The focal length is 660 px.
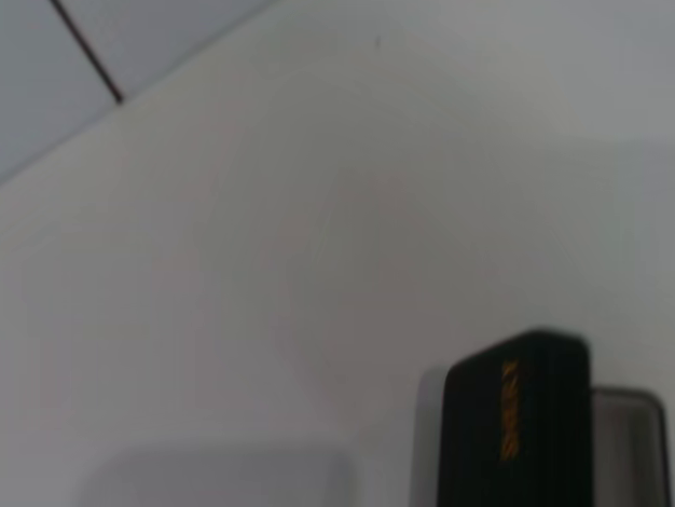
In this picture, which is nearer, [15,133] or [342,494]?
[342,494]

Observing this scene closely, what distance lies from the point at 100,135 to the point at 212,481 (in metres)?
0.191

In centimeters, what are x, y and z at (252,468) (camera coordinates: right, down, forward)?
(-3.3, 8.5, 25.9)

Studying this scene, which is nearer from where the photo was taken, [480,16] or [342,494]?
[342,494]

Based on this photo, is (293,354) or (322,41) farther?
(322,41)

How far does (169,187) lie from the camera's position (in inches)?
12.86

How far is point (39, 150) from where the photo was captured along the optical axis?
1.115ft

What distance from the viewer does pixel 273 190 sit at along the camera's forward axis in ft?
1.044

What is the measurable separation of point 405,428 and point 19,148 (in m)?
0.235

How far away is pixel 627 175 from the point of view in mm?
296

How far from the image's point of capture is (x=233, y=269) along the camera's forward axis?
0.301 metres

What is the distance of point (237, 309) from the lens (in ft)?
0.957

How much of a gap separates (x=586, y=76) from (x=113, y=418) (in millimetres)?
269

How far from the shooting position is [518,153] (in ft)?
1.015

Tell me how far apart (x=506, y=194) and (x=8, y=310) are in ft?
0.768

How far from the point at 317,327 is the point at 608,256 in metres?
0.127

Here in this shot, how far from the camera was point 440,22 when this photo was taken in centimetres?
35.2

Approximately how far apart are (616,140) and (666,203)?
38mm

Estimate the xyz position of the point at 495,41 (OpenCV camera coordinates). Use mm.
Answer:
(81, -109, 341)

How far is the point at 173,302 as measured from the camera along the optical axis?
29.7 cm

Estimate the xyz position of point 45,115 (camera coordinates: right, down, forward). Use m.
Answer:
(-0.146, -0.069, 0.330)
